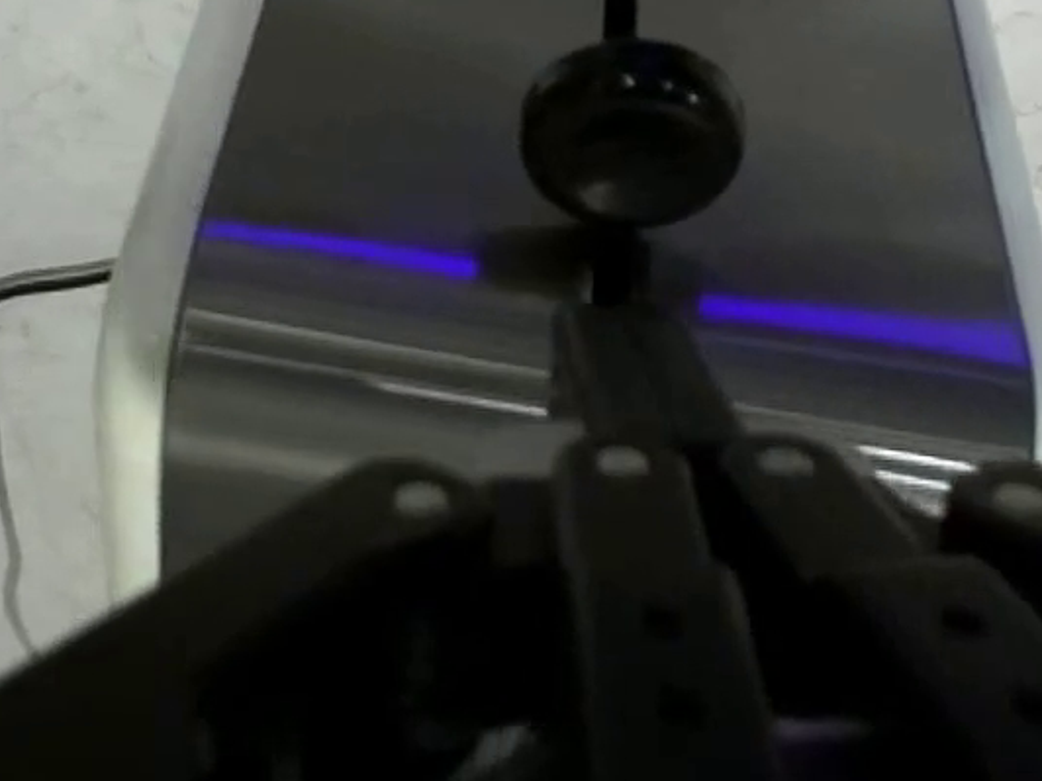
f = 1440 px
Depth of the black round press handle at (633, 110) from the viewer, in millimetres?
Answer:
202 mm.
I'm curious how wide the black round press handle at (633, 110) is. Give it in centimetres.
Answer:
3.1 cm.
